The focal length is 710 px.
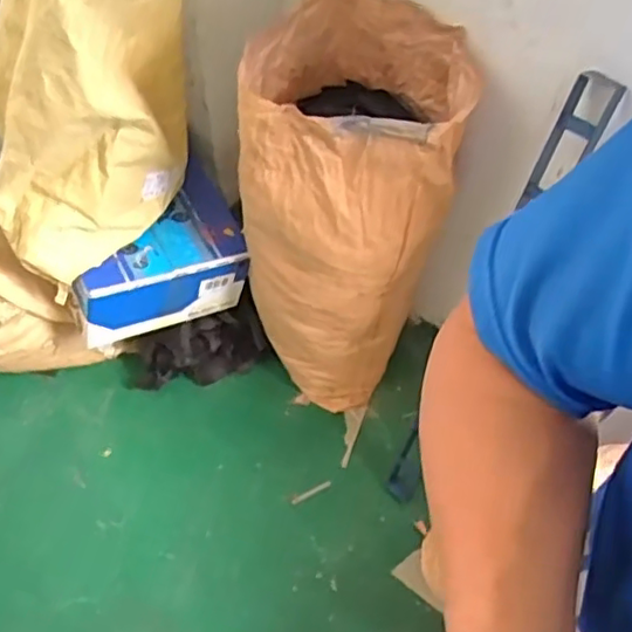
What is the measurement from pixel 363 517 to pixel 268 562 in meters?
0.208

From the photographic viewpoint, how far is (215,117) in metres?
1.483

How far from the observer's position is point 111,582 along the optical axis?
1.327m

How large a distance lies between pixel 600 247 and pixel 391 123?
73.9cm

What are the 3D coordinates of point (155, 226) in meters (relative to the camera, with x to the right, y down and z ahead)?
(-0.310, -0.173, 1.362)

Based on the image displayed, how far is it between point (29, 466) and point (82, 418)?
13.7 centimetres

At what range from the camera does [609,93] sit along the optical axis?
3.107 feet

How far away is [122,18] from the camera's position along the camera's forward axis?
3.487ft

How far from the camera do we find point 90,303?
1287 mm

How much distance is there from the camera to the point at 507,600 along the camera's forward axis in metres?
0.286

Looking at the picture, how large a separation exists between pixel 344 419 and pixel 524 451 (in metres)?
1.222

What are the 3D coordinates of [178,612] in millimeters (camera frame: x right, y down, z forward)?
(-254, 547, 1313)

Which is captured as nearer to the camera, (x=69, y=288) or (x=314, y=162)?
(x=314, y=162)

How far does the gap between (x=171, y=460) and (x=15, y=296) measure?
450mm

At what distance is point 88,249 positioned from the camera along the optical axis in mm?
1252

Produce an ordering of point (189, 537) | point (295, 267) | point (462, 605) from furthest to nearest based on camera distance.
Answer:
point (189, 537)
point (295, 267)
point (462, 605)

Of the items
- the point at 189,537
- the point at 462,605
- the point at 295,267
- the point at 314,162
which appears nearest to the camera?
the point at 462,605

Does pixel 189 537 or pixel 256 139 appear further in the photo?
pixel 189 537

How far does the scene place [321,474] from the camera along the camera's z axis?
1.492 m

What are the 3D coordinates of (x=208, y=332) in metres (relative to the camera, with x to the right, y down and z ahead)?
(-0.230, 0.036, 1.521)

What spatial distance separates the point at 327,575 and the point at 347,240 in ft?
2.182

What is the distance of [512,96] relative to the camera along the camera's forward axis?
3.633ft

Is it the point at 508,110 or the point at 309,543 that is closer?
the point at 508,110
